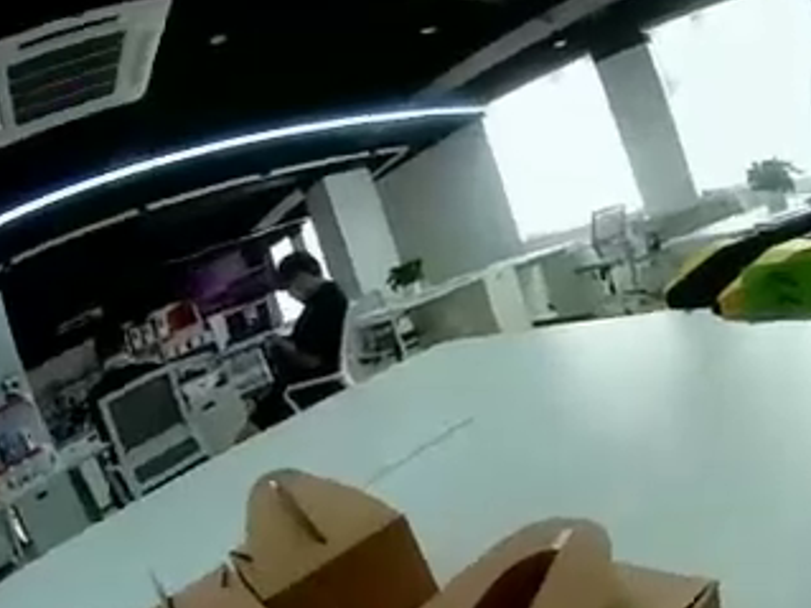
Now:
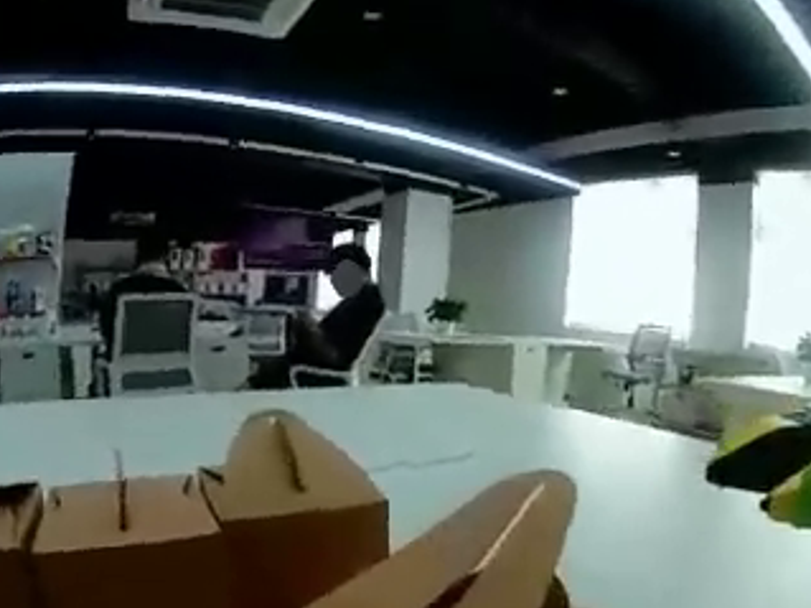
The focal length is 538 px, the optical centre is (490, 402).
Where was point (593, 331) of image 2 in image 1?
[551, 236]
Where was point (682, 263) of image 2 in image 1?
[608, 141]
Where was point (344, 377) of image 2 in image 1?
[336, 379]
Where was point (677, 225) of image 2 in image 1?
[589, 106]
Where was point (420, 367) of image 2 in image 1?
[403, 337]
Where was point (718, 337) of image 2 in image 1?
[670, 196]
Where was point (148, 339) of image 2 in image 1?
[145, 426]
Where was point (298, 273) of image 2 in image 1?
[254, 303]
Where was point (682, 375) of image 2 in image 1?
[650, 244]
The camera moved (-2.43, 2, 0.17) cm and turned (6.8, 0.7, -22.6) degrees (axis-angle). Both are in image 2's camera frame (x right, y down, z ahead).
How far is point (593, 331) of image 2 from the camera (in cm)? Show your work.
In image 1: (551, 236)
Lens distortion: small
Without the rotation = (551, 236) rotated by (-6.8, -0.7, 22.6) degrees = (588, 336)
Disparity in x = 588 - 593 = -5 px, too small to triangulate
Estimated depth ~ 516.7 cm
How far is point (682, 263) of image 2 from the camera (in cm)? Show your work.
In image 1: (608, 141)
Lens distortion: too large to triangulate
Estimated depth ~ 454.1 cm
